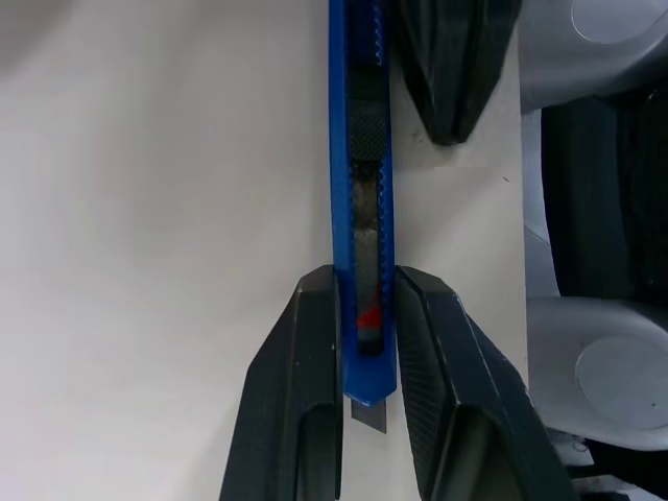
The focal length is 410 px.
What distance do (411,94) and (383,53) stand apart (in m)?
0.017

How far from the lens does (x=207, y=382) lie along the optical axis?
11.3cm

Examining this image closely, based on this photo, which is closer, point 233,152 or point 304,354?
point 304,354

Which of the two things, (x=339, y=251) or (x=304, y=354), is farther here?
(x=339, y=251)

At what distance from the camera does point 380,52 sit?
0.097 metres

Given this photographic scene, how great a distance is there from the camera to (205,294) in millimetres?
112

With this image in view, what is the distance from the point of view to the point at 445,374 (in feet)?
0.203

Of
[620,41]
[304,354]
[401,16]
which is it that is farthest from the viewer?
[620,41]

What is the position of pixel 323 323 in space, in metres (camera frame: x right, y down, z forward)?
(-0.002, 0.012, 0.072)

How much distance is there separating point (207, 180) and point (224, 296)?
32 millimetres

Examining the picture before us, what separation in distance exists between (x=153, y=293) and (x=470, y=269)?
0.088m

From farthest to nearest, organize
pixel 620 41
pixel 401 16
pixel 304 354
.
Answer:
1. pixel 620 41
2. pixel 401 16
3. pixel 304 354

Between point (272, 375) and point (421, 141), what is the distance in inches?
3.07

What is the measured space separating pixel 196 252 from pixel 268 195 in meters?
0.025

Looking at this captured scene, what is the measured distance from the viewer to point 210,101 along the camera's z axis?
0.112 meters

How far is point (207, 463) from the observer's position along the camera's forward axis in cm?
11.4

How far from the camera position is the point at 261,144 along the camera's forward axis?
0.368 feet

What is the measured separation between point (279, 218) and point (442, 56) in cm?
5.6

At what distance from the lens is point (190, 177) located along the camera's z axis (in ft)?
0.369

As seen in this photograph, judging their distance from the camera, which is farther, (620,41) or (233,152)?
(620,41)

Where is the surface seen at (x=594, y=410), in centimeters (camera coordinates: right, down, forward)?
(17.4, 10.6, 27.1)

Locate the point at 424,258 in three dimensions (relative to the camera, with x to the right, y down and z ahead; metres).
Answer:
(0.025, 0.002, 0.115)

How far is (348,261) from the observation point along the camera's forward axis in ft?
0.308
